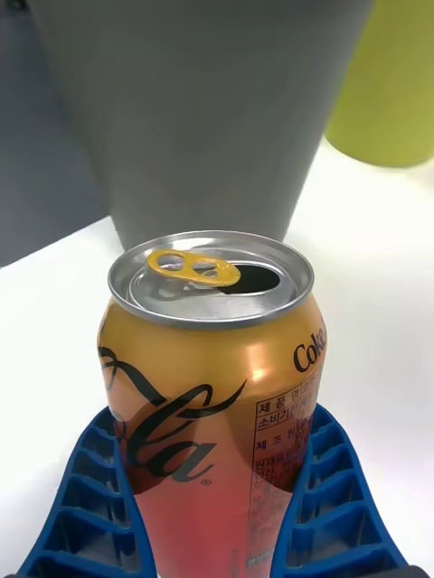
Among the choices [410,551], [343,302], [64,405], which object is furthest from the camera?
[343,302]

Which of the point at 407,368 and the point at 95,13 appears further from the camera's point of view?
the point at 407,368

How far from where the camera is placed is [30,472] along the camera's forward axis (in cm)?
22.9

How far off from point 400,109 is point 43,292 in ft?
1.401

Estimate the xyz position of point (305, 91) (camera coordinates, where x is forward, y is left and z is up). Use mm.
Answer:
(180, -46, 102)

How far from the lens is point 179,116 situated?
0.177 metres

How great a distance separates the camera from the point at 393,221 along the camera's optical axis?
0.404 meters

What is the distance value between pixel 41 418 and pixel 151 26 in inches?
9.74

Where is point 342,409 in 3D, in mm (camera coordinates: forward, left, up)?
(262, -94, -88)

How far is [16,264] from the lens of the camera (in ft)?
1.147

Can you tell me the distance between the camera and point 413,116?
0.398m

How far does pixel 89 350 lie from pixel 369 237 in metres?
0.305

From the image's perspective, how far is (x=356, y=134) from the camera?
449 millimetres

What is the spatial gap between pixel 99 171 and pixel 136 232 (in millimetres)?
50

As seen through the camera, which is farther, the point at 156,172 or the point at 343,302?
the point at 343,302

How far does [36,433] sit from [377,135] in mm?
471

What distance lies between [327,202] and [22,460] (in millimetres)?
391

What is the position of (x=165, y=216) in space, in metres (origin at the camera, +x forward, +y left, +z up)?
(0.237, 0.034, 0.050)

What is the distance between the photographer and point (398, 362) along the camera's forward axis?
0.947ft

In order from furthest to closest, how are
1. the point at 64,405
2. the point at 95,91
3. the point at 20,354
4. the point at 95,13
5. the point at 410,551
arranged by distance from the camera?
the point at 20,354, the point at 64,405, the point at 410,551, the point at 95,91, the point at 95,13

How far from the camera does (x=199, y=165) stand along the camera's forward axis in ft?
0.664

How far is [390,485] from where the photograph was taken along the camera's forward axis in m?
0.230

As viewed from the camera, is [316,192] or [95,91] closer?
[95,91]
